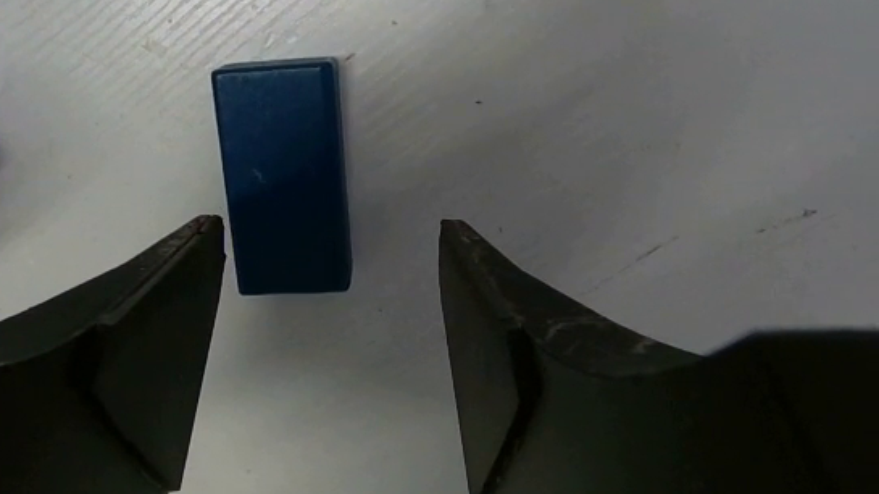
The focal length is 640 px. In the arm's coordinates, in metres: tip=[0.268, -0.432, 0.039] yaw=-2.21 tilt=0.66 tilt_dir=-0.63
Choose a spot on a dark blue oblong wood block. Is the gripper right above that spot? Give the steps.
Dark blue oblong wood block: at (279, 171)
Spot straight below the gripper: (330, 218)
Gap right in the image: about -0.013 m
Gap up in the image: about 0.012 m
Image right, in the arm's axes = (cos(yaw), sin(yaw)) = (cos(-2.21), sin(-2.21)) = (-0.597, -0.803)
Image up, in the arm's axes = (-sin(yaw), cos(yaw)) = (0.803, -0.597)
Move = gap right * image right + gap up * image up = -0.013 * (-0.597, -0.803) + 0.012 * (0.803, -0.597) = (0.017, 0.003) m
New position = tip + move = (0.268, -0.432) + (0.017, 0.003) = (0.285, -0.429) m
Length of the move = sqrt(0.017^2 + 0.003^2) = 0.017 m
Lined up (within 0.02 m)? 0.017 < 0.02, so yes
